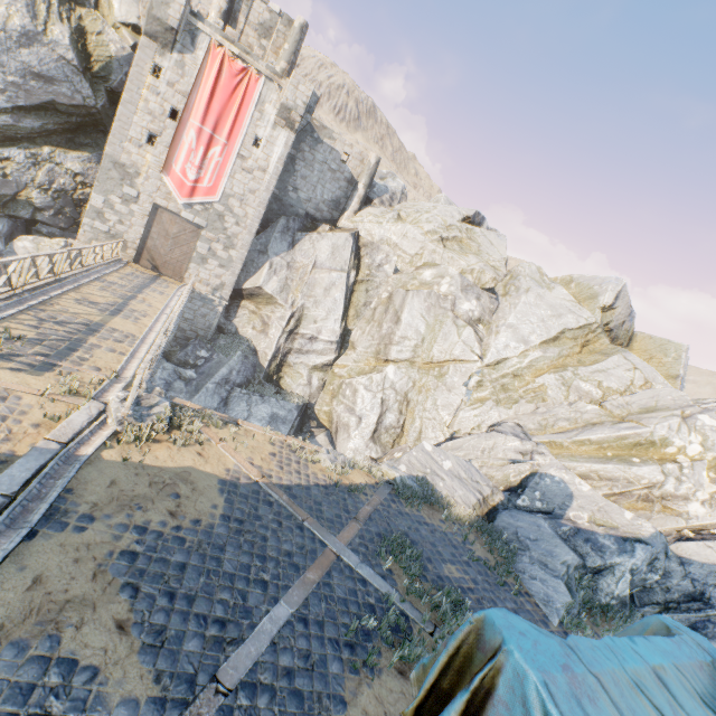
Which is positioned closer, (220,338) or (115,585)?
(115,585)

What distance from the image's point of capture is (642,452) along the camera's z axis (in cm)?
1438

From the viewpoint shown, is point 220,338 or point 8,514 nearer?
point 8,514

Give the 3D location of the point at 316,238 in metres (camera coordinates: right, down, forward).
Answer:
(-3.16, -8.99, 27.00)

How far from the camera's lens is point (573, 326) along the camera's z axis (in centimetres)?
2117

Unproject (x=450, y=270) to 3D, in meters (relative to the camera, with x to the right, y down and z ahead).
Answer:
(6.37, -6.06, 24.72)

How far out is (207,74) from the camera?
67.4ft

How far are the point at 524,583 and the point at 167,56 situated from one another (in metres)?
29.0

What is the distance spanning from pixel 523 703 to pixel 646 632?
2.72 meters

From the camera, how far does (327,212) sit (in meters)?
28.2

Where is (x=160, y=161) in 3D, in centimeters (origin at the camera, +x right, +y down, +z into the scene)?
(-1176, -1169, 2131)

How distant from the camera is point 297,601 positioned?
18.9 ft

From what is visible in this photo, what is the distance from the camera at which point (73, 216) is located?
2205cm

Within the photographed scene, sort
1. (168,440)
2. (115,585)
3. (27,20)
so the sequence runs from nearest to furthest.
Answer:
(115,585) < (168,440) < (27,20)

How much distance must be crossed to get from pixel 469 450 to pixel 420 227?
17691 millimetres

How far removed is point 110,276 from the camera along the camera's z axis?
689 inches

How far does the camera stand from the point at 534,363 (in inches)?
805

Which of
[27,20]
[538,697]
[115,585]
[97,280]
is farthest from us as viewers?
[27,20]

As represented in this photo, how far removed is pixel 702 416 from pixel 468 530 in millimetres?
11790

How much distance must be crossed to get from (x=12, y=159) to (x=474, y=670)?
29.1 metres

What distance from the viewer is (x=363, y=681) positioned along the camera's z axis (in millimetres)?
5062

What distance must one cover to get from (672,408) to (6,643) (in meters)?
21.0

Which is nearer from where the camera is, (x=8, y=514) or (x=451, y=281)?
(x=8, y=514)
